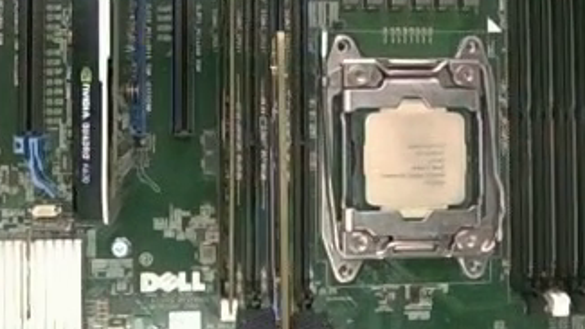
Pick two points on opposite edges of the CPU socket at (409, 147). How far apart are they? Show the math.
Actual span ≈ 8.3 cm
Edge pixels: (407, 59), (413, 257)
Apparent span = sqrt((413 - 407)^2 + (257 - 59)^2) = 198 px
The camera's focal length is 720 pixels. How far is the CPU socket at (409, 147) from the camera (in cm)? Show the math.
Depth = focal length * actual span / apparent span = 720 * 8.3 / 198 = 30.2 cm
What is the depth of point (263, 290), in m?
0.293
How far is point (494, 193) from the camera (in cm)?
30.2
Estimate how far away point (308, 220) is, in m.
0.296
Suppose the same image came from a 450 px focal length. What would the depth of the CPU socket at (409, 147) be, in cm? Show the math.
Depth = focal length * actual span / apparent span = 450 * 8.3 / 198 = 18.9 cm
